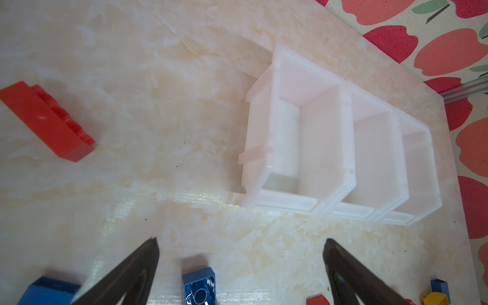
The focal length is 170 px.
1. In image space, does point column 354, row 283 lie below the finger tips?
yes
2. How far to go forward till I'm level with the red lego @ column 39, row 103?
8.5 cm
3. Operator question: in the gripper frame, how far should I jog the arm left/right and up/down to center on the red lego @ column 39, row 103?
16.7 cm left and 5.6 cm up
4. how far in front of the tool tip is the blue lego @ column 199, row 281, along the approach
3.9 cm
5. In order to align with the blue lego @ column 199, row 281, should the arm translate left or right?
left
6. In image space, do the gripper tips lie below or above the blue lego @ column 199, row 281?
above
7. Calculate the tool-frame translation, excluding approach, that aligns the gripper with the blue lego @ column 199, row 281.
4.1 cm left and 10.3 cm down
